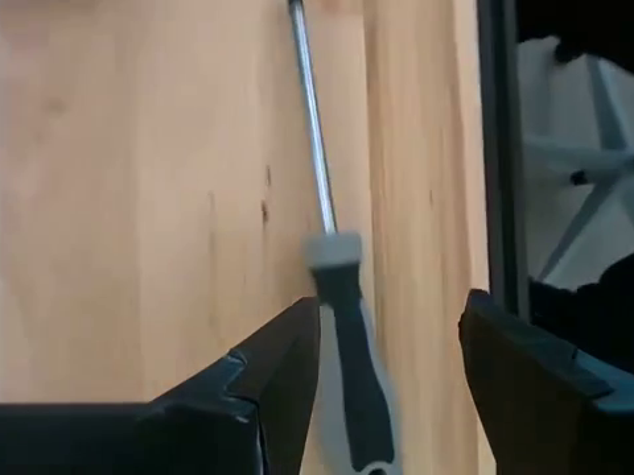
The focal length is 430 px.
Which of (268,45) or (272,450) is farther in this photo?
(268,45)

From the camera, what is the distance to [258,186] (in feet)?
0.546

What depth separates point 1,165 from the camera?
149 millimetres

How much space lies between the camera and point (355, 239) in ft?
0.561

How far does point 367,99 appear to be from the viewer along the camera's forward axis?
177 mm

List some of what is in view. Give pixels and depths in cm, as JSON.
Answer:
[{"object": "black-and-grey-handled screwdriver", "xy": [344, 304], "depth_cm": 16.4}]

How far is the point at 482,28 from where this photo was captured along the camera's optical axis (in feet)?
0.624

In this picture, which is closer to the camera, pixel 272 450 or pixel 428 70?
pixel 272 450

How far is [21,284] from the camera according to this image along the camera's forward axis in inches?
5.86

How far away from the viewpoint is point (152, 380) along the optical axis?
0.512 feet

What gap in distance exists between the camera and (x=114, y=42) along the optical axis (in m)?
0.158

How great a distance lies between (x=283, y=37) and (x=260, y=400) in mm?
149

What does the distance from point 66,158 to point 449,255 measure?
151 mm

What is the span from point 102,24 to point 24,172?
0.192 feet

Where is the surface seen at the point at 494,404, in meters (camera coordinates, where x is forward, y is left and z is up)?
(0.082, -0.035, -0.033)

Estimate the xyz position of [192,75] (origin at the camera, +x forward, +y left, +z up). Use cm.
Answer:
(16.3, 4.6, 6.0)

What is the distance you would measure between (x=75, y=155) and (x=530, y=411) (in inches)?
6.19

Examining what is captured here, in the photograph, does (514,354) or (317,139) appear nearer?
(514,354)
